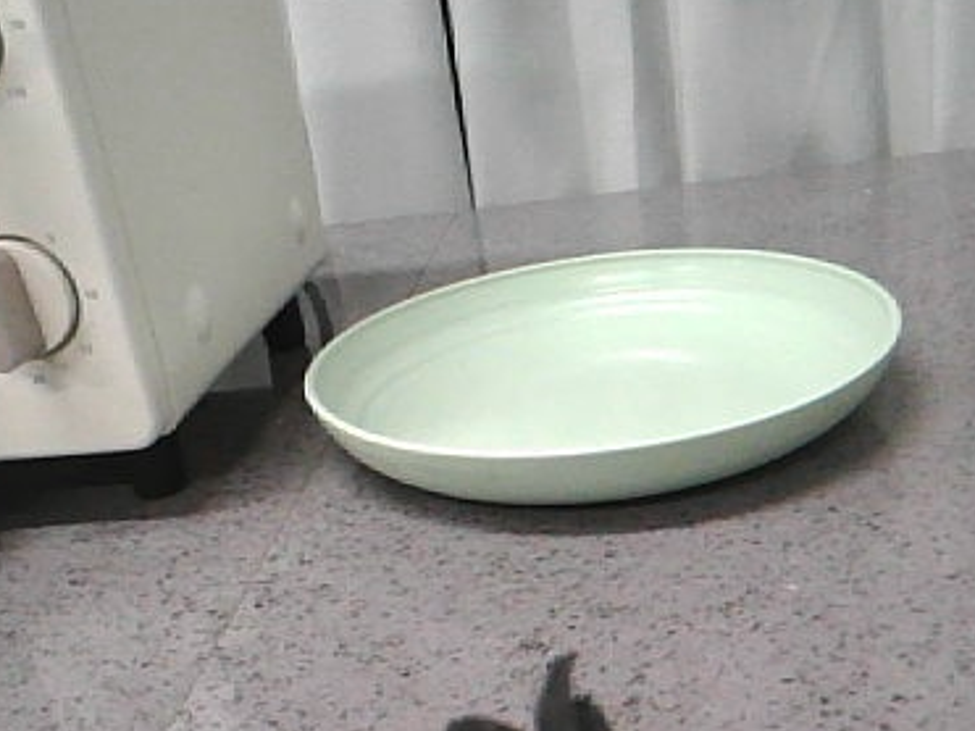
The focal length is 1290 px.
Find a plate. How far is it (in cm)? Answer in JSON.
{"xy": [674, 369], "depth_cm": 46.1}
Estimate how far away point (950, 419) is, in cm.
40.0
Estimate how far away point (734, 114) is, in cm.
72.2
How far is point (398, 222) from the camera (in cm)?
75.7
